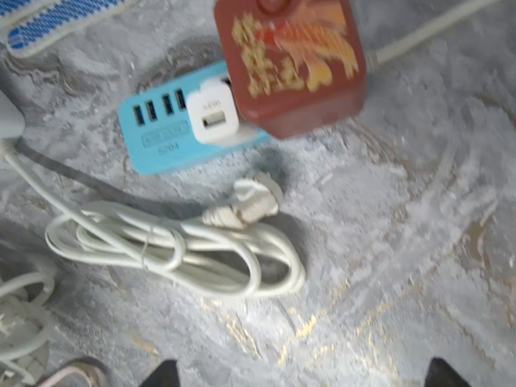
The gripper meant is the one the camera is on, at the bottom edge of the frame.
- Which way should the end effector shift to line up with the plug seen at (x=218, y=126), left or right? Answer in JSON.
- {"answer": "left"}
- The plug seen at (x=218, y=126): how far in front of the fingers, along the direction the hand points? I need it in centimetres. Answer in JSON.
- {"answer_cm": 10.1}
